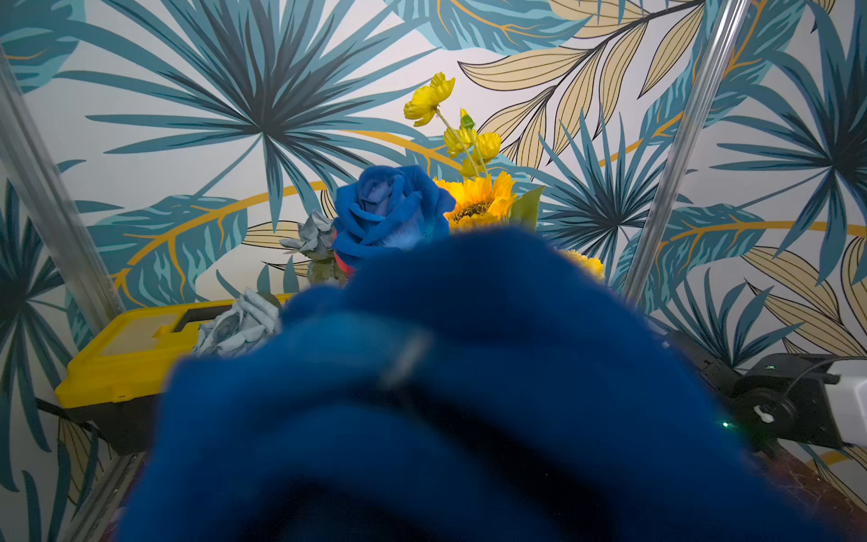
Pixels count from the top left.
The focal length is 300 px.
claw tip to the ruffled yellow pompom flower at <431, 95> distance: 0.359 m
